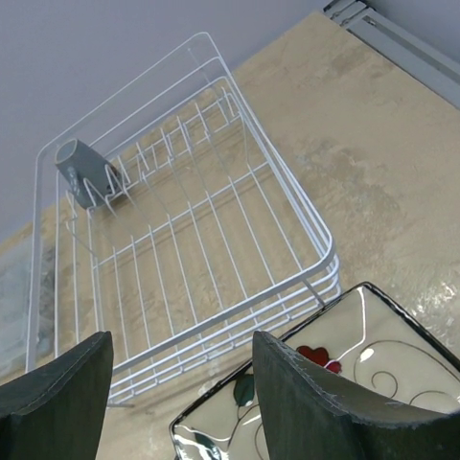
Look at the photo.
sideways move to the dish rack @ [196, 261]: right 19 millimetres
the dish rack @ [196, 261] distance along gripper axis: 272 millimetres
